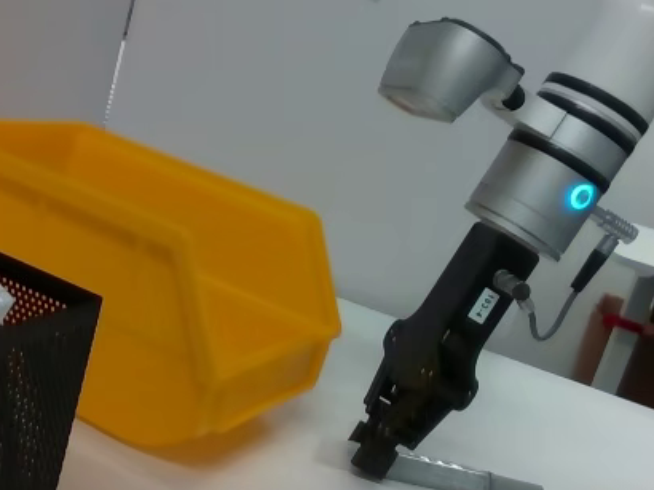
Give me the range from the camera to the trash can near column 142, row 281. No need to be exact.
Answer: 18 in.
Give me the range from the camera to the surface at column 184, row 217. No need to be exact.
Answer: 23 in.
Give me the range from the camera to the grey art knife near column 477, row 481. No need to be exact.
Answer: 22 in.
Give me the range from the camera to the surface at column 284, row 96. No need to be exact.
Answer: 34 in.
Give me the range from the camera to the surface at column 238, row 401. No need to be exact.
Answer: 19 in.
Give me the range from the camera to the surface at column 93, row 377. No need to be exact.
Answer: 19 in.
